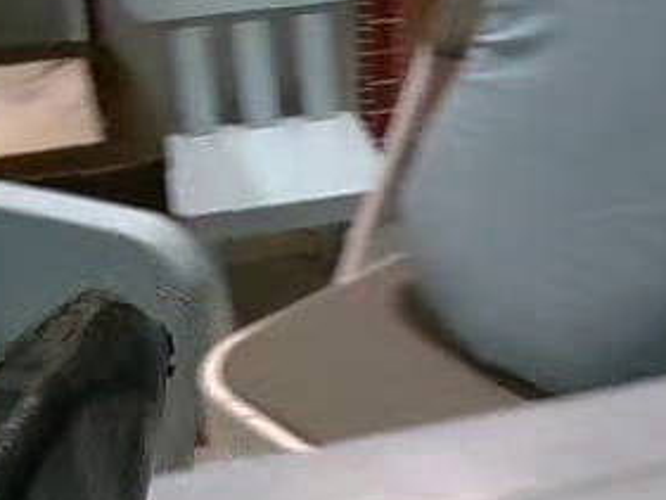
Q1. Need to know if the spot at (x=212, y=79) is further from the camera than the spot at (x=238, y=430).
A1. yes

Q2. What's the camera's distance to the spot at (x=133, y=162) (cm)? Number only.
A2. 102.1

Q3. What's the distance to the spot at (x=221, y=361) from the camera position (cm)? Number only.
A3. 77.9

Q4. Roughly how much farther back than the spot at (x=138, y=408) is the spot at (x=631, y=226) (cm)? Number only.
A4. 58.5

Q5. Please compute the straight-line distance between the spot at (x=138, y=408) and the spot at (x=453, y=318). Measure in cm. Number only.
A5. 70.6

